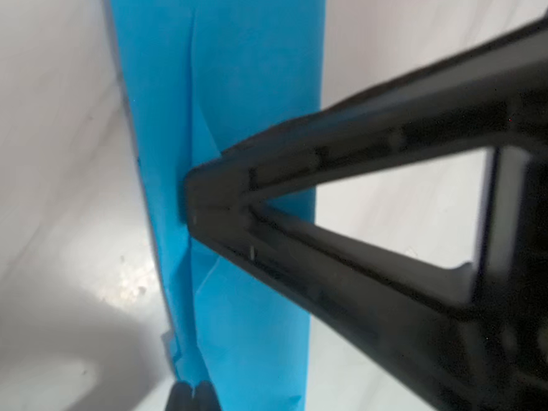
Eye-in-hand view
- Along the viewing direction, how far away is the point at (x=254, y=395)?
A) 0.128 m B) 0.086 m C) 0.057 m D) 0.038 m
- A
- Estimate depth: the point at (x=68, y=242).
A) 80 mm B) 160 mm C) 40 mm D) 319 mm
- A
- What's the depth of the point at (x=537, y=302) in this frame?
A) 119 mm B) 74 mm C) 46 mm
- B
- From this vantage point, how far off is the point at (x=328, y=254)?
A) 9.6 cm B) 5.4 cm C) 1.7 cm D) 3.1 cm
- A
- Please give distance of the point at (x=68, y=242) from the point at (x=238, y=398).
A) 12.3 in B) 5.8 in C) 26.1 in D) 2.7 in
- D
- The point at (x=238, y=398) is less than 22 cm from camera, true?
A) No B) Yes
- B
